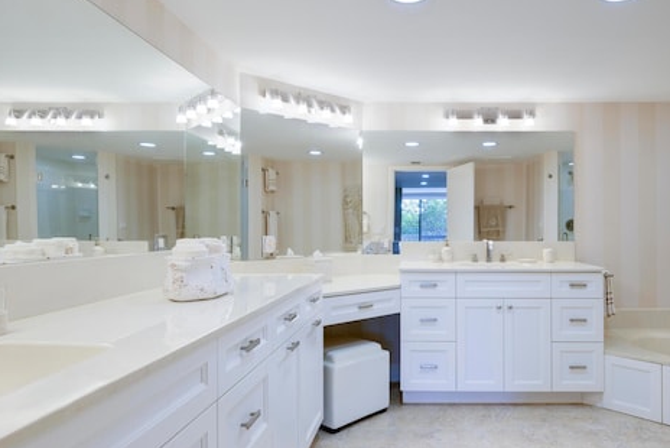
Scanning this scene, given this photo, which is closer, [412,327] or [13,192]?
[13,192]

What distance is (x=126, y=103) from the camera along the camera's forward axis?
1671 millimetres

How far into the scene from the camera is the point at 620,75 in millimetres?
2731

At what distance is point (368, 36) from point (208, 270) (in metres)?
1.42

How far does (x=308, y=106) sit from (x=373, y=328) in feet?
5.60

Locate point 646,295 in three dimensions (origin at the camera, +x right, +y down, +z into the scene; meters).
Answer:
(2.36, 0.54, 3.26)

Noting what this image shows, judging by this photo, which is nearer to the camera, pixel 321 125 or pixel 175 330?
pixel 175 330

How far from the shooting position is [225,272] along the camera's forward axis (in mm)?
1722

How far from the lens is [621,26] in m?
2.09

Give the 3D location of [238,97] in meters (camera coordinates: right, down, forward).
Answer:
(-0.58, -0.76, 2.63)

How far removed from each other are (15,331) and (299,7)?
161cm

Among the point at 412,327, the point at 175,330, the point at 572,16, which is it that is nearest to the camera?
the point at 175,330

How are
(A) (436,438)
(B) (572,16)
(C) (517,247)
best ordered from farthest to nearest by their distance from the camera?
(C) (517,247)
(A) (436,438)
(B) (572,16)

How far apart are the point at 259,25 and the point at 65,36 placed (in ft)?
2.98

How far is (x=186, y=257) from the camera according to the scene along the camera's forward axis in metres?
1.60

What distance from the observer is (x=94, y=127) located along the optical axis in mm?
1532

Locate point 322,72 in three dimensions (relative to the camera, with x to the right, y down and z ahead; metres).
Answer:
(-0.07, -0.92, 2.67)

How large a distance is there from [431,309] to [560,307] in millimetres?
838

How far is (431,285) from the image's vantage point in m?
2.83

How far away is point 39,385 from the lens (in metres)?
0.73

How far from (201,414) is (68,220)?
837 mm

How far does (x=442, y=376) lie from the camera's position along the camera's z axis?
2.80 m
